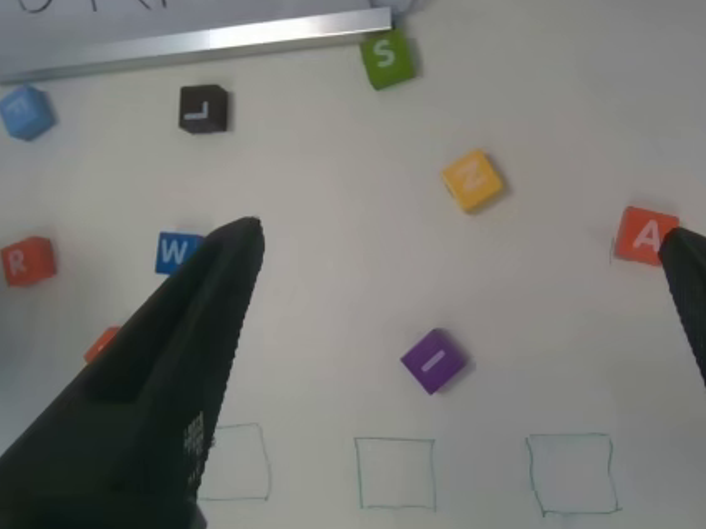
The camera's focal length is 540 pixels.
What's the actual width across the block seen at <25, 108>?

35 millimeters

